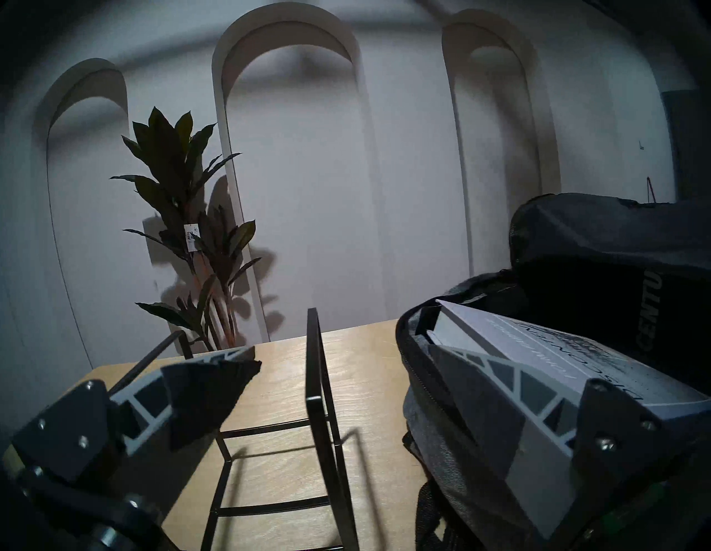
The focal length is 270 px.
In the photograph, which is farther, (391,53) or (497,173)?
(497,173)

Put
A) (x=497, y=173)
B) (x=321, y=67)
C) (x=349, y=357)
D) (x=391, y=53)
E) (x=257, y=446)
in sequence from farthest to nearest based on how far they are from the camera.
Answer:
(x=497, y=173) → (x=321, y=67) → (x=391, y=53) → (x=349, y=357) → (x=257, y=446)

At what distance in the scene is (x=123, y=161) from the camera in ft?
4.43

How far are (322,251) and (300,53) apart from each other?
1.19 metres

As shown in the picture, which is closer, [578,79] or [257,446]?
[257,446]

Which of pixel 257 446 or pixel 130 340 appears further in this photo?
pixel 130 340

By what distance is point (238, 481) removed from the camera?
20.8 cm

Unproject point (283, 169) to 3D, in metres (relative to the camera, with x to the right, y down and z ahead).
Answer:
(-0.388, -0.609, 1.535)

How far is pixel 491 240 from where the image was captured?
1.82m

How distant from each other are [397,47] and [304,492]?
1.85m

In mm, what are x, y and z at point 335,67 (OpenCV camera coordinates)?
(-93, -1224, 1472)

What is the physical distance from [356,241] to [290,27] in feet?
4.48

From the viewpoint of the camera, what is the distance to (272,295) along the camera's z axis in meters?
1.65

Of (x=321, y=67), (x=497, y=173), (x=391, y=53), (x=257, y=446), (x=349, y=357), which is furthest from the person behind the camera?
(x=497, y=173)

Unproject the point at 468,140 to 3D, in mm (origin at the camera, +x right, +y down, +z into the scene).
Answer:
(772, -873, 1677)

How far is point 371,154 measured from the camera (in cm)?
151.3

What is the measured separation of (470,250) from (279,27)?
6.092 feet

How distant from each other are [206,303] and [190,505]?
3.932 feet

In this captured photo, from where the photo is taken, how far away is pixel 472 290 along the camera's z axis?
0.29 meters

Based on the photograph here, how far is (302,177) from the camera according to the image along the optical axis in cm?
155.9

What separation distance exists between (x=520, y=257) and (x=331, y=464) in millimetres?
303

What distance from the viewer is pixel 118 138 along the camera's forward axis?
4.321ft

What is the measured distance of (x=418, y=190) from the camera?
1497mm
